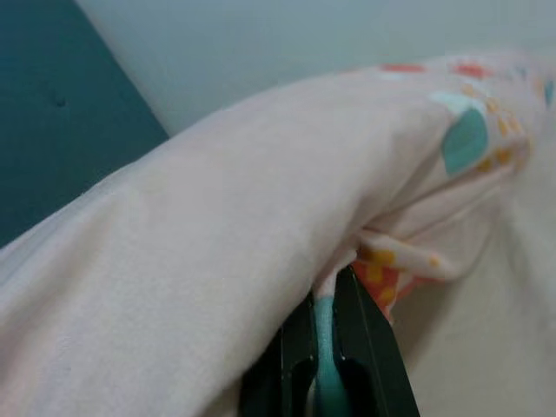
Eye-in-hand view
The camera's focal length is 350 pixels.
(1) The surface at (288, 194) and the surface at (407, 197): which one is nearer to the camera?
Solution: the surface at (288, 194)
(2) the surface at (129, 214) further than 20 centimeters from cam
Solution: no
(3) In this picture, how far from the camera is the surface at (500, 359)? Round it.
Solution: about 22 centimeters
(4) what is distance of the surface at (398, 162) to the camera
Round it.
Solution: about 10 centimeters
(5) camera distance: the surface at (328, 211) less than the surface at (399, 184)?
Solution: yes
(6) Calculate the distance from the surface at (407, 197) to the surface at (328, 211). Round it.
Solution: about 4 centimeters
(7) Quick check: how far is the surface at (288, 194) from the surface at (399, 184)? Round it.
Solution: about 4 centimeters
